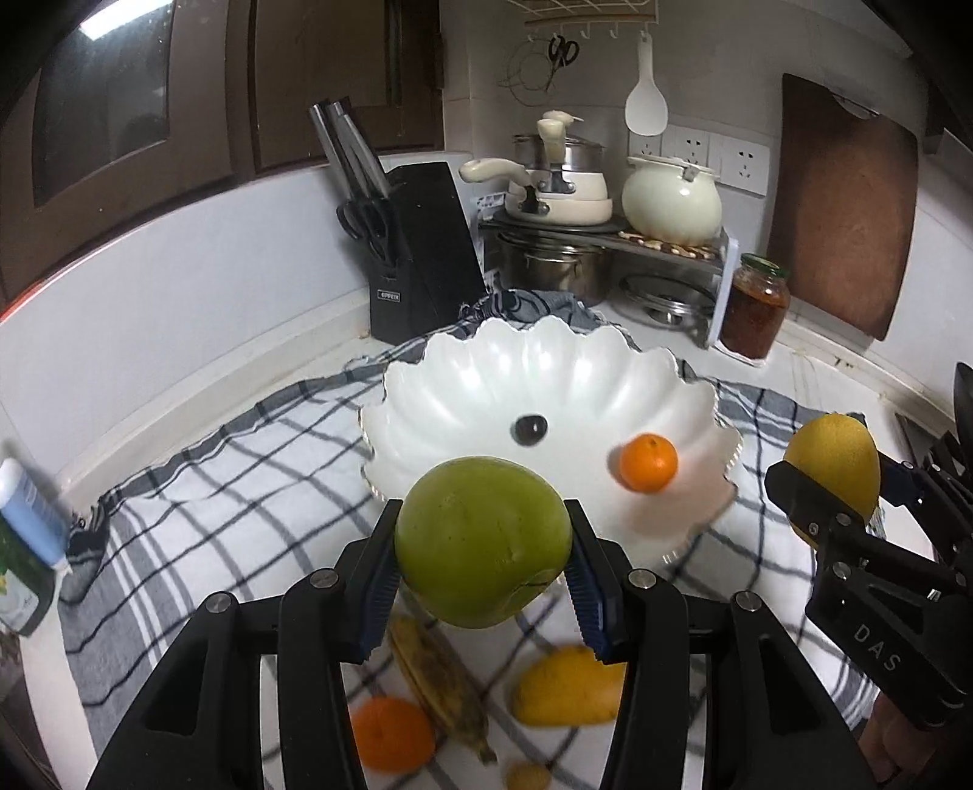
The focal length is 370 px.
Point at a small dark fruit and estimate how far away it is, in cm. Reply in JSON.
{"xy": [531, 429], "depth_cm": 31.0}
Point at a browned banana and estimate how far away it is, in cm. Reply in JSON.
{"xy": [438, 680], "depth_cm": 15.8}
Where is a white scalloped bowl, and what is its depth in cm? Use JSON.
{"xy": [462, 377], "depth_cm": 35.5}
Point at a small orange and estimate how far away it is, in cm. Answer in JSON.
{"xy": [648, 462], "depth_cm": 25.6}
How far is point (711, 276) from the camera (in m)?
0.538
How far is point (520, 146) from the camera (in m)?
0.468
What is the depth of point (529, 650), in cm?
19.1
